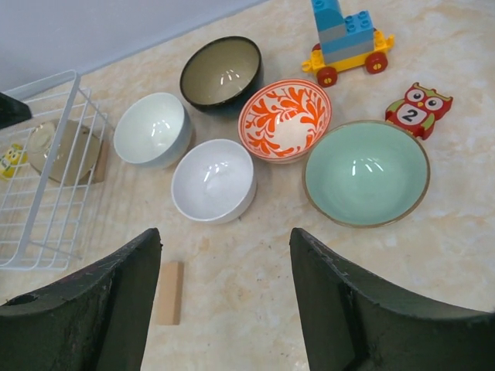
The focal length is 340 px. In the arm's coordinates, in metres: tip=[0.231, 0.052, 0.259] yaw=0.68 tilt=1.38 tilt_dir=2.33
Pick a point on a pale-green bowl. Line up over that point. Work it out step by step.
Pale-green bowl: pixel (366, 169)
Spot straight below the gripper: (318, 311)
Error right in the image ≈ 0.075 m
Error up in the image ≈ 0.141 m
Image right, in the arm's axes = (cos(yaw), sin(yaw)) = (cos(0.68), sin(0.68)) = (0.778, 0.629)
Image up, in the arm's axes = (-sin(yaw), cos(yaw)) = (-0.629, 0.778)
Move = error right × image right + error up × image up = 0.075 × (0.778, 0.629) + 0.141 × (-0.629, 0.778) = (-0.030, 0.157) m
Target = tip + move = (0.231, 0.052) + (-0.030, 0.157) = (0.201, 0.209) m
Length of the move = √((-0.030)² + 0.157²) = 0.160 m
Already lined up (within 0.02 m)? 0.160 ≥ 0.02, so no
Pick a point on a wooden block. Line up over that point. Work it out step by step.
Wooden block: pixel (171, 281)
Spot straight below the gripper: (318, 311)
Error right in the image ≈ -0.173 m
Error up in the image ≈ 0.042 m
Image right, in the arm's axes = (cos(yaw), sin(yaw)) = (cos(0.68), sin(0.68)) = (0.778, 0.629)
Image up, in the arm's axes = (-sin(yaw), cos(yaw)) = (-0.629, 0.778)
Move = error right × image right + error up × image up = -0.173 × (0.778, 0.629) + 0.042 × (-0.629, 0.778) = (-0.161, -0.076) m
Target = tip + move = (0.231, 0.052) + (-0.161, -0.076) = (0.070, -0.024) m
Length of the move = √((-0.161)² + (-0.076)²) = 0.178 m
Already lined up (within 0.02 m)? 0.178 ≥ 0.02, so no
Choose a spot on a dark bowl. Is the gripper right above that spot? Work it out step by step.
Dark bowl: pixel (220, 80)
Spot straight below the gripper: (318, 311)
Error right in the image ≈ -0.099 m
Error up in the image ≈ 0.331 m
Image right, in the arm's axes = (cos(yaw), sin(yaw)) = (cos(0.68), sin(0.68)) = (0.778, 0.629)
Image up, in the arm's axes = (-sin(yaw), cos(yaw)) = (-0.629, 0.778)
Move = error right × image right + error up × image up = -0.099 × (0.778, 0.629) + 0.331 × (-0.629, 0.778) = (-0.285, 0.195) m
Target = tip + move = (0.231, 0.052) + (-0.285, 0.195) = (-0.054, 0.247) m
Length of the move = √((-0.285)² + 0.195²) = 0.345 m
Lined up (within 0.02 m)? 0.345 ≥ 0.02, so no
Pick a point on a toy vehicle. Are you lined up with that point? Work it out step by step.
Toy vehicle: pixel (353, 45)
Spot straight below the gripper: (318, 311)
Error right in the image ≈ 0.091 m
Error up in the image ≈ 0.305 m
Image right, in the arm's axes = (cos(yaw), sin(yaw)) = (cos(0.68), sin(0.68)) = (0.778, 0.629)
Image up, in the arm's axes = (-sin(yaw), cos(yaw)) = (-0.629, 0.778)
Move = error right × image right + error up × image up = 0.091 × (0.778, 0.629) + 0.305 × (-0.629, 0.778) = (-0.121, 0.295) m
Target = tip + move = (0.231, 0.052) + (-0.121, 0.295) = (0.110, 0.347) m
Length of the move = √((-0.121)² + 0.295²) = 0.319 m
Lined up (within 0.02 m)? 0.319 ≥ 0.02, so no
